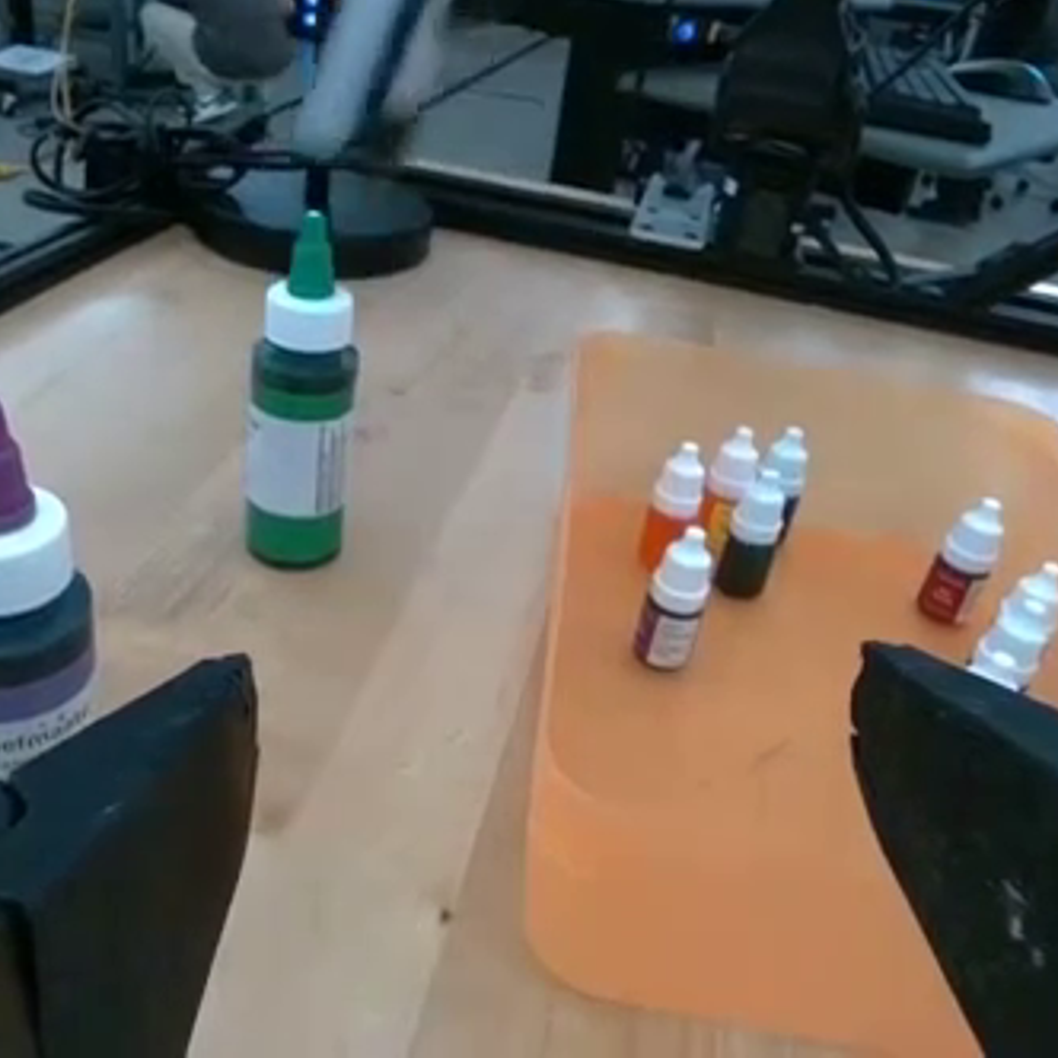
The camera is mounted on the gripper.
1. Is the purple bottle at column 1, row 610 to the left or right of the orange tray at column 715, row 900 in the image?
left
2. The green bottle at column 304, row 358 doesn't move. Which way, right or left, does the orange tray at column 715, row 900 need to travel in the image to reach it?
left
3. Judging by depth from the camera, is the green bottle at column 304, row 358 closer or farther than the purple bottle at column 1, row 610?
farther
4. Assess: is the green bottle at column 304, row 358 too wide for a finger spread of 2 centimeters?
yep
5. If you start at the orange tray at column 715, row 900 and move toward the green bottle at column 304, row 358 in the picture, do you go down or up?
up
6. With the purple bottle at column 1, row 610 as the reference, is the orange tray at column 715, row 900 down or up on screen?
down
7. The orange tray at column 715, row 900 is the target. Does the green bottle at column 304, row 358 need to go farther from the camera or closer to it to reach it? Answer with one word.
closer
